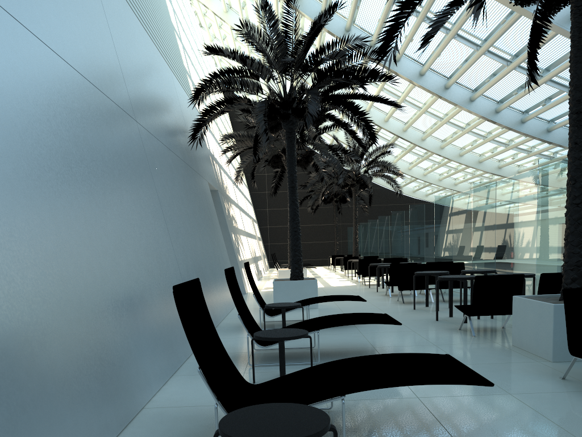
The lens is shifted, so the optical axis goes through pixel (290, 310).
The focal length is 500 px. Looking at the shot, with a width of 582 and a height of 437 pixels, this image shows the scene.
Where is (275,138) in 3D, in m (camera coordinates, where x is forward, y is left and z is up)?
(15.95, 0.50, 5.54)

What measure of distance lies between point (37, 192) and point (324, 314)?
279 inches

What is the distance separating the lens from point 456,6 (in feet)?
23.2

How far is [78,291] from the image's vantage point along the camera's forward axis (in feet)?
12.2

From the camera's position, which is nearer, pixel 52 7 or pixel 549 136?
pixel 52 7

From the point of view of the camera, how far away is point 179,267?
728 centimetres

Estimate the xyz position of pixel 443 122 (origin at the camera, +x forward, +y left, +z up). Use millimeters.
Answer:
(19689, -6064, 7492)

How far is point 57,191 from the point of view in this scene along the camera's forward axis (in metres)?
3.81

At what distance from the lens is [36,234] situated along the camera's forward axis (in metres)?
3.30

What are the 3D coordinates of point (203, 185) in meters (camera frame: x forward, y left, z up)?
(12.11, 2.15, 3.07)

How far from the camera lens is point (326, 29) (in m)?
16.5

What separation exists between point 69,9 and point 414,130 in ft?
65.4

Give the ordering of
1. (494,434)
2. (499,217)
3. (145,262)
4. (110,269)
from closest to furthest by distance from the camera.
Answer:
(494,434) → (110,269) → (145,262) → (499,217)

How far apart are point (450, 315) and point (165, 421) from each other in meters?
6.45

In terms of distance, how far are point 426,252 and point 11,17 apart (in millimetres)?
14264

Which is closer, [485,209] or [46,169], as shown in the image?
[46,169]

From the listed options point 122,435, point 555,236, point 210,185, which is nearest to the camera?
point 122,435

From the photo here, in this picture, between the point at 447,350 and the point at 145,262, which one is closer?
the point at 145,262

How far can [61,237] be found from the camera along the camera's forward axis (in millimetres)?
3659

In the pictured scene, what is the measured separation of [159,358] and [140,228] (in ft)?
5.24

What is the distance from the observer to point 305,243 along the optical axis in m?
35.9

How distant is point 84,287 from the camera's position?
3.85 m

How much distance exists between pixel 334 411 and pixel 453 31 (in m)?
13.1
